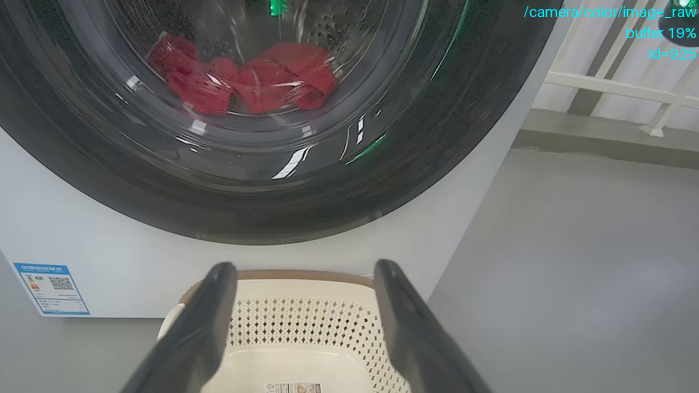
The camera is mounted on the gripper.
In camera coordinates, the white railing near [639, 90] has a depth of 145.5 cm.
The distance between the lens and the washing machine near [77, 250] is 40.2 cm.
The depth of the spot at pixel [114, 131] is 30.6 cm.
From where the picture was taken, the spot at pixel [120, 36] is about 33.9 cm away.
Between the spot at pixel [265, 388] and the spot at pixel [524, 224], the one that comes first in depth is the spot at pixel [265, 388].
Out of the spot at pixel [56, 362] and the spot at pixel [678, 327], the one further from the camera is the spot at pixel [678, 327].
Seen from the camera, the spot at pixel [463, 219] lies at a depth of 47.7 cm.
